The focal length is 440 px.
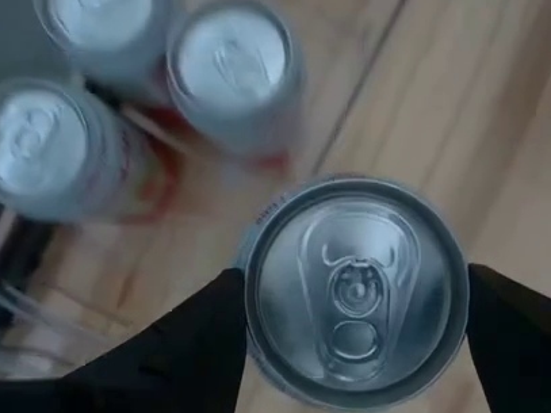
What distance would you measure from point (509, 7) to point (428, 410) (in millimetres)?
290

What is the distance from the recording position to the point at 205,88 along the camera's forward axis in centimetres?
19.3

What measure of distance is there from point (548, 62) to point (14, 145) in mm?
332

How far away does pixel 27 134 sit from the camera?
19.8 cm

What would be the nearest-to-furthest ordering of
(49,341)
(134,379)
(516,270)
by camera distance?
(134,379) < (516,270) < (49,341)

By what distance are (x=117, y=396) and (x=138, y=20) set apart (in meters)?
0.185

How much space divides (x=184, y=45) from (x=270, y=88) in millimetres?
43

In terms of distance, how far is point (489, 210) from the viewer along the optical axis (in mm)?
295

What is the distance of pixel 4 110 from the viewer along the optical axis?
200mm

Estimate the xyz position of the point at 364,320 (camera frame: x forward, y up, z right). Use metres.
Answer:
(0.097, -0.026, 0.020)

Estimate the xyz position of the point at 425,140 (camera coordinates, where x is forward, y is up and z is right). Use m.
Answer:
(0.303, 0.047, 0.106)

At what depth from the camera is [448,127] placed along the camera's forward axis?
0.302 metres

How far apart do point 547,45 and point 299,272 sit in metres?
0.303

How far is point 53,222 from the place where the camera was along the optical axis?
32.4 cm

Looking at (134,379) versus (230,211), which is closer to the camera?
(134,379)

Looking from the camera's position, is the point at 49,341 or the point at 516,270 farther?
the point at 49,341

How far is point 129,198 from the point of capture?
0.237 metres

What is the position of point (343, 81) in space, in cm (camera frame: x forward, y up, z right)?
(31.1, 8.9, 4.9)

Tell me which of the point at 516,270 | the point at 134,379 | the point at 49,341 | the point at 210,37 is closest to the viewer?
the point at 134,379

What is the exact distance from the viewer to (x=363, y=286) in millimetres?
98

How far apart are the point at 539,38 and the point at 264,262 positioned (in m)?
0.305

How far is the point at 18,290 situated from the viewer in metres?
0.325

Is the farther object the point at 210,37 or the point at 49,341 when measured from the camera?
the point at 49,341
